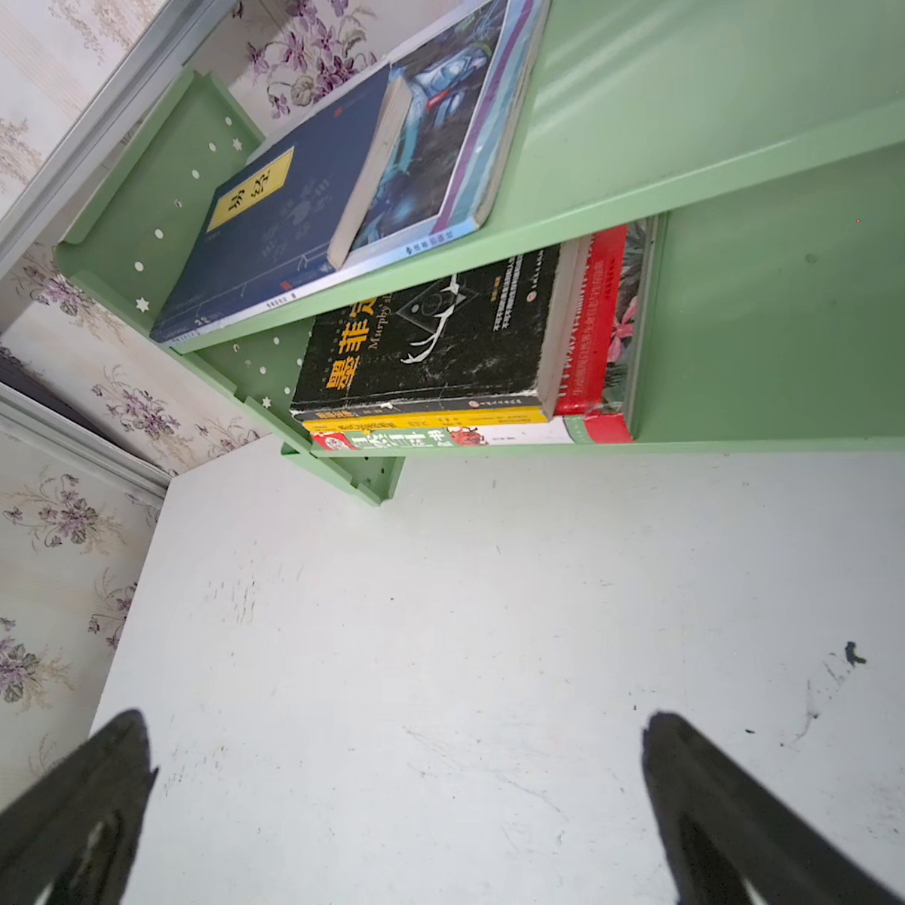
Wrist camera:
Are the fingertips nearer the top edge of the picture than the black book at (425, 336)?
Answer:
No
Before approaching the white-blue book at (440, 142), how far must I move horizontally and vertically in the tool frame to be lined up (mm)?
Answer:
Right 26 mm, up 101 mm
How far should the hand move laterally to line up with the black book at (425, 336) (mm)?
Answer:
Right 27 mm
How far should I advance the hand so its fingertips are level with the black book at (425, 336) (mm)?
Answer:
271 mm
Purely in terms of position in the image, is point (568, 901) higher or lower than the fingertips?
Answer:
Lower
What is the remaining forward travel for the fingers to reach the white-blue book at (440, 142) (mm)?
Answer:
209 mm
